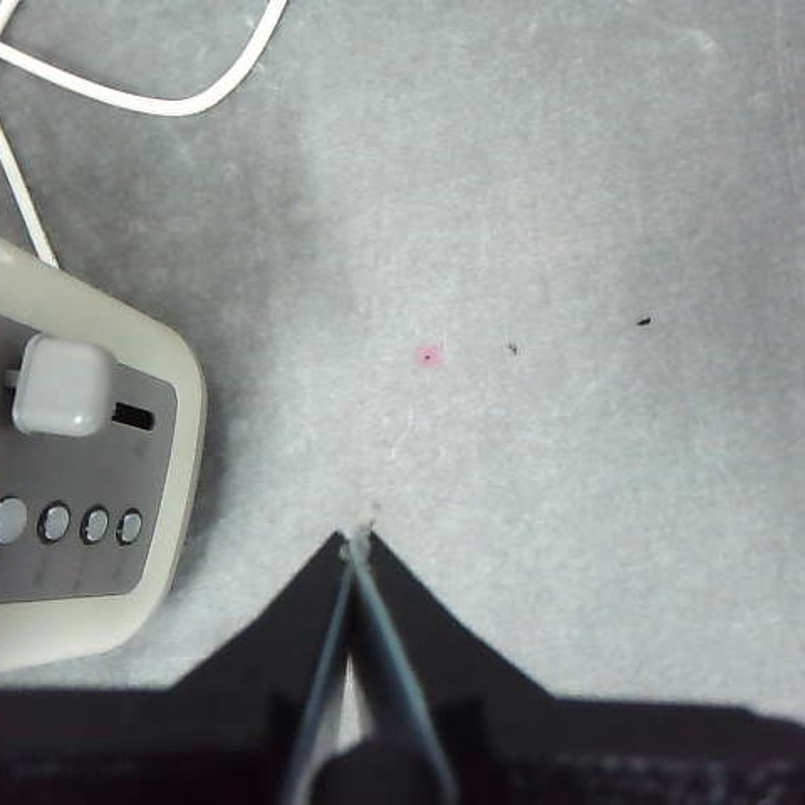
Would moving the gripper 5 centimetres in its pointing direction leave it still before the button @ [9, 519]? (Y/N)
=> Y
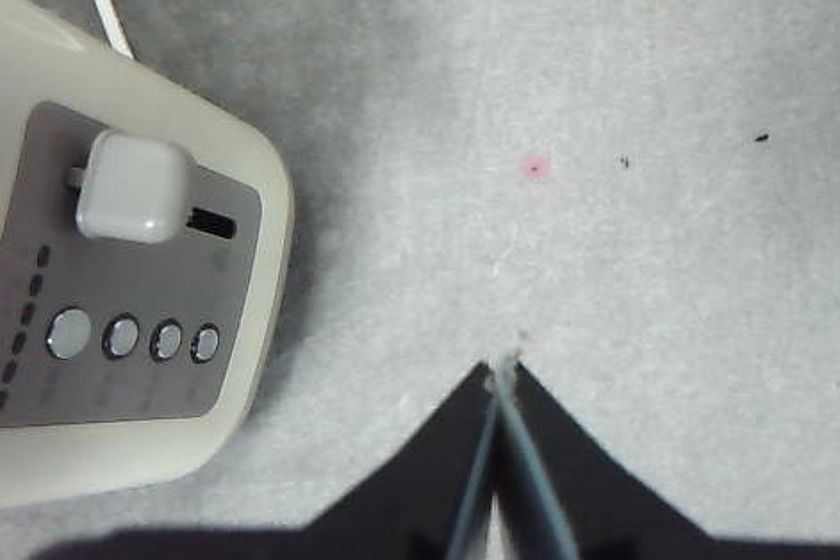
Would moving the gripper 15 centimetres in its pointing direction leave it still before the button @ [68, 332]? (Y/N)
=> N
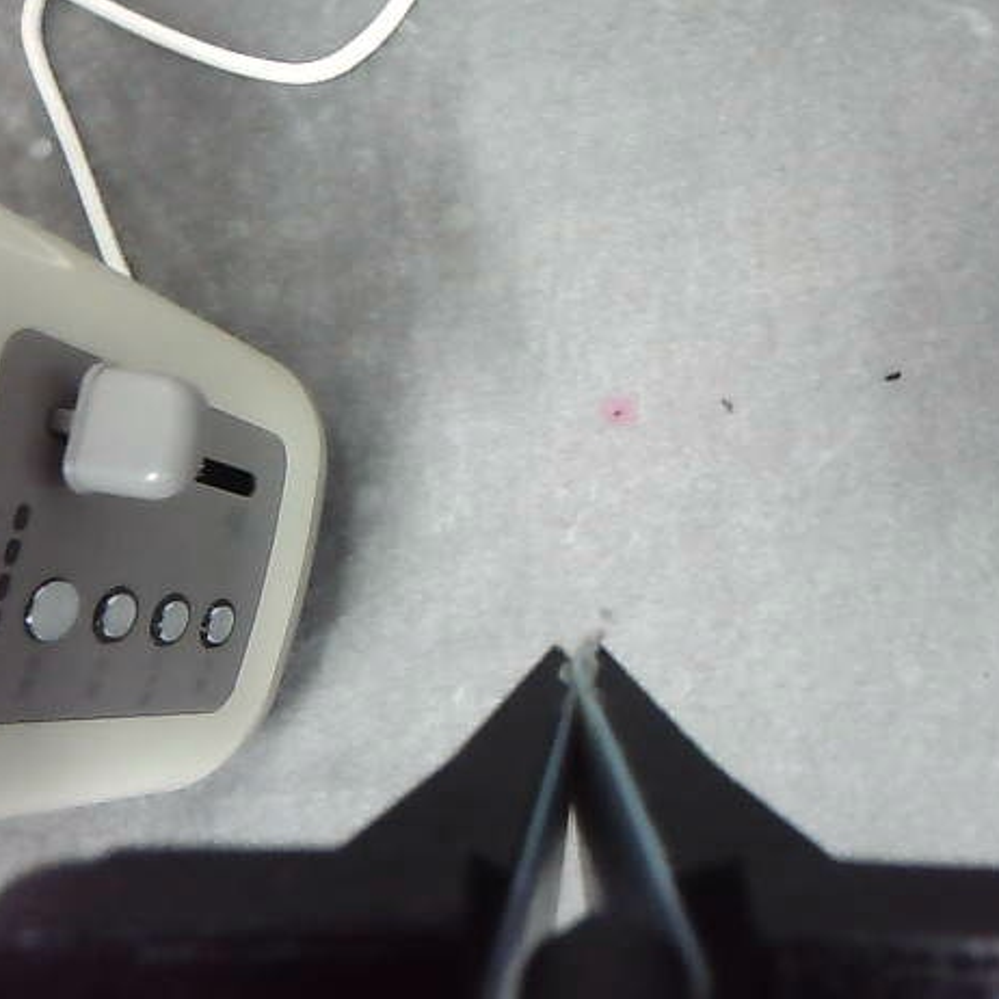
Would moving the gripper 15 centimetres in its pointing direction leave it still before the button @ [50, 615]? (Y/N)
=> N
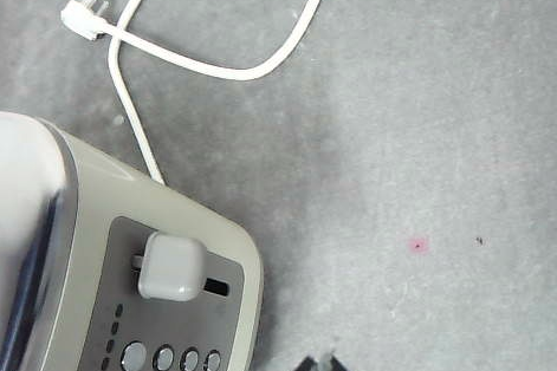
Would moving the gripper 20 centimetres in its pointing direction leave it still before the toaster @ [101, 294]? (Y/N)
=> N
